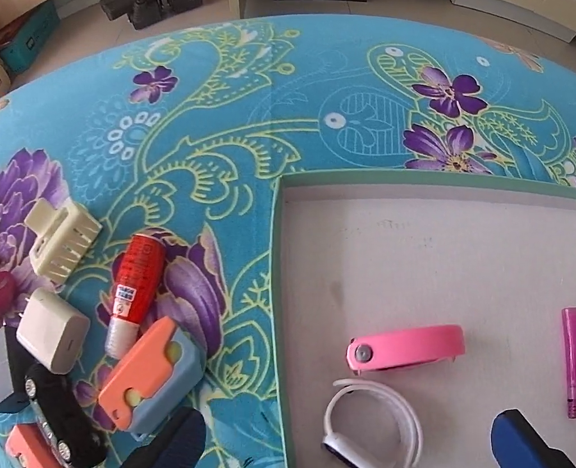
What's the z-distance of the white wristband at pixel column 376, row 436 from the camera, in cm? ~16.2 cm
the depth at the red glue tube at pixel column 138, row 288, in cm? ~18.9 cm
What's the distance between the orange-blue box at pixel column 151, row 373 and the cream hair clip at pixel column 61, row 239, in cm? ~10.5 cm
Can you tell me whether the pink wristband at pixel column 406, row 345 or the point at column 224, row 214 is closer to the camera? the pink wristband at pixel column 406, row 345
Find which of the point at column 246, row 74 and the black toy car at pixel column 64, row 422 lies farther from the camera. the point at column 246, row 74
